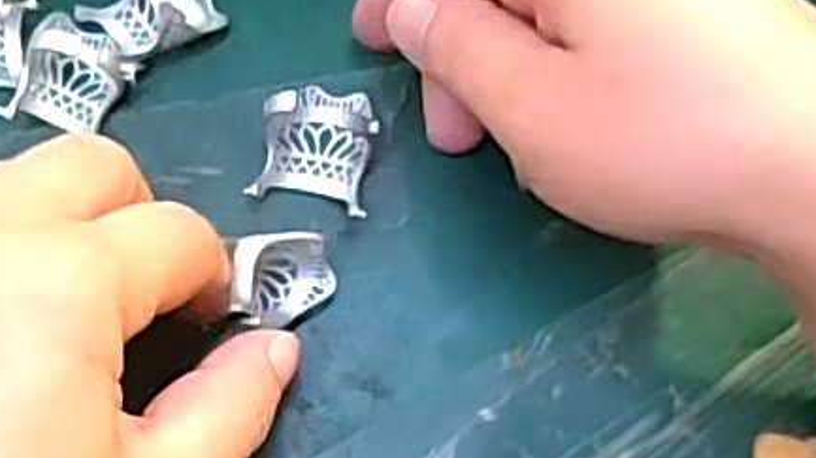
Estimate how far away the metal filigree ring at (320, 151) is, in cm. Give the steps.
Opposite edges: (369, 96), (346, 211)
Physical size ≈ 3.0 cm
Size in the image = √((369 - 346)² + (211 - 96)²) = 117 px
Focal length ≈ 1070 px
Depth = focal length · physical size / size in the image = 1070 · 3.0 / 117 = 27.4 cm
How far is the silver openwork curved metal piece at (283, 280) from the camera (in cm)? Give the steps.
Opposite edges: (229, 282), (337, 282)
Physical size ≈ 2.6 cm
Size in the image = 337 - 229 = 108 px
Depth = focal length · physical size / size in the image = 1070 · 2.6 / 108 = 25.8 cm
